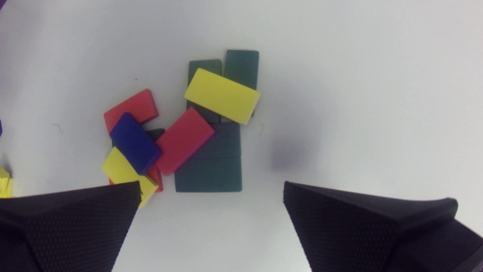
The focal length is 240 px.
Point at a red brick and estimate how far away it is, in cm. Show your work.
Location: (184, 140)
Edges: (154, 166), (203, 119)
Size in the image = √((203 − 154)² + (166 − 119)²) = 68 px
Physical size ≈ 4.3 cm
Distance from the camera = focal length × physical size ÷ size in the image = 240 × 4.3 ÷ 68 = 15.2 cm
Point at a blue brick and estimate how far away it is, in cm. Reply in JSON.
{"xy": [134, 142], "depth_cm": 14.5}
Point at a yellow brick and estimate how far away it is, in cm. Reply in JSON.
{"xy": [221, 95], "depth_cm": 13.7}
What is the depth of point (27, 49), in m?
0.218
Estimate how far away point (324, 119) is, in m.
0.133
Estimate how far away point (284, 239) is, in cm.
13.0
